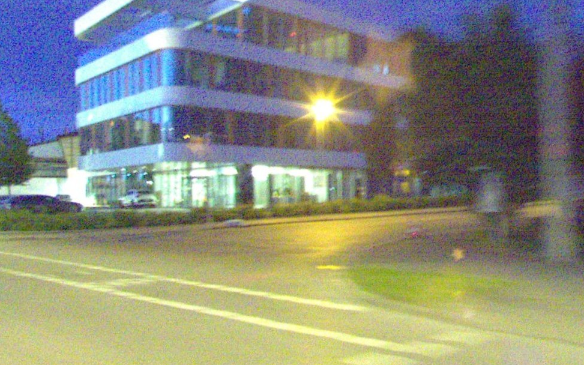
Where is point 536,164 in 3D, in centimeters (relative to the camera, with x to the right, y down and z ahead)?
(639, -47, 1494)

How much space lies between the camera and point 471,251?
55.2ft

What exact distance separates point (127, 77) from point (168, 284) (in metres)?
32.4

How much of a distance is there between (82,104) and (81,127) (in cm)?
183

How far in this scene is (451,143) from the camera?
15.9 metres

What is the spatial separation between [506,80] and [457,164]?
247cm

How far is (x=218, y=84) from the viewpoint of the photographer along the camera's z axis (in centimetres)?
4303

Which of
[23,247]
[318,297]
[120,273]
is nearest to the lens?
[318,297]

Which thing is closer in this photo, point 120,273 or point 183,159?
point 120,273

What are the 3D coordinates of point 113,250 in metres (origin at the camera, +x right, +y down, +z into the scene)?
(-7.16, 2.71, 25.96)

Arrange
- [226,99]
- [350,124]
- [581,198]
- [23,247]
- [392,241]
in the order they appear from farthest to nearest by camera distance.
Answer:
1. [350,124]
2. [226,99]
3. [23,247]
4. [392,241]
5. [581,198]

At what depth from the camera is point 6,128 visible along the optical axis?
173ft

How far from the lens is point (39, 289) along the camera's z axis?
1447 centimetres

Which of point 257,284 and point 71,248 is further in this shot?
point 71,248

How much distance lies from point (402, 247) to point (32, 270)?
1172 centimetres

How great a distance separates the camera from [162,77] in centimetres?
3999

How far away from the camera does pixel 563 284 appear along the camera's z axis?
10.3 metres

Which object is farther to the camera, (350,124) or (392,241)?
(350,124)

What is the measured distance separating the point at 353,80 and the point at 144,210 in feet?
67.5

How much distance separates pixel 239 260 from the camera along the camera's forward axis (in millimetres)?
19609

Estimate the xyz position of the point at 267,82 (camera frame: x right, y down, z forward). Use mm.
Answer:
(-1613, -7020, 44116)

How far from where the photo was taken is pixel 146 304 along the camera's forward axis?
11380 millimetres

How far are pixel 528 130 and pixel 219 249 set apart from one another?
519 inches
